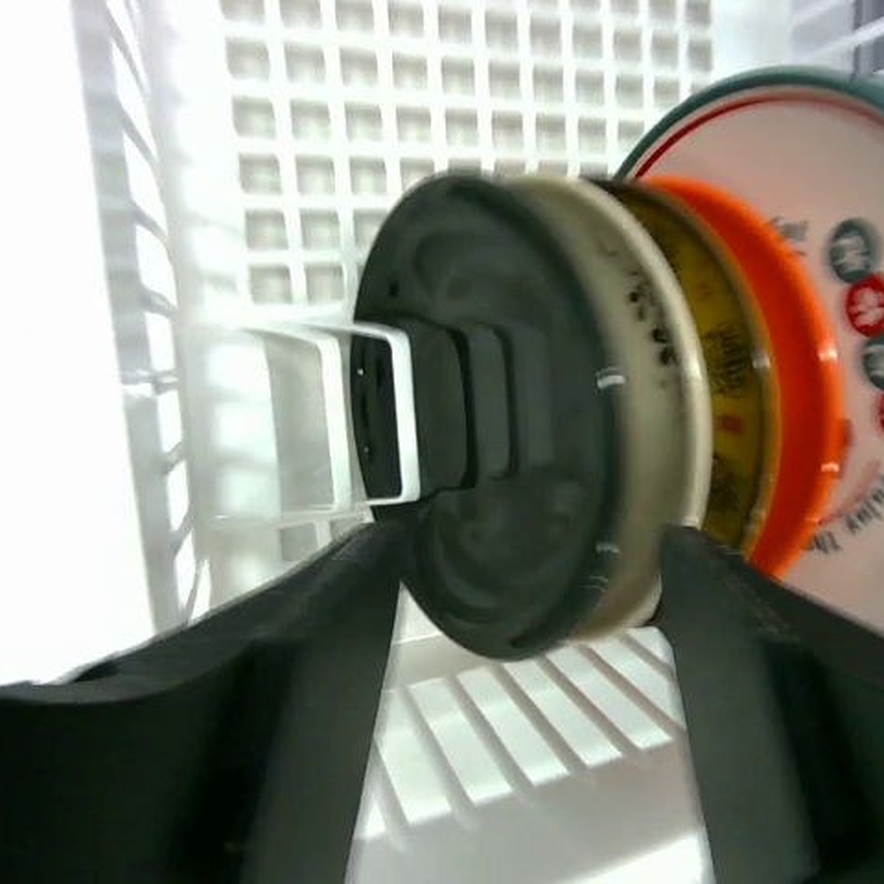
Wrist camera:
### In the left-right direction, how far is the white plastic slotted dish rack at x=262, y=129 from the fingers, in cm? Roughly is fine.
10 left

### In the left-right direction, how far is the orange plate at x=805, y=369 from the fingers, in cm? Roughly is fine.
8 right

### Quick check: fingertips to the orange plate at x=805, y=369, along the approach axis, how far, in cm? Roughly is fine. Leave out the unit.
6

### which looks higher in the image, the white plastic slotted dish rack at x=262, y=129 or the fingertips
the white plastic slotted dish rack at x=262, y=129

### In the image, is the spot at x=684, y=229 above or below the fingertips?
above

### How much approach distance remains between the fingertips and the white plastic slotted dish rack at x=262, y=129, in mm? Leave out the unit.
173

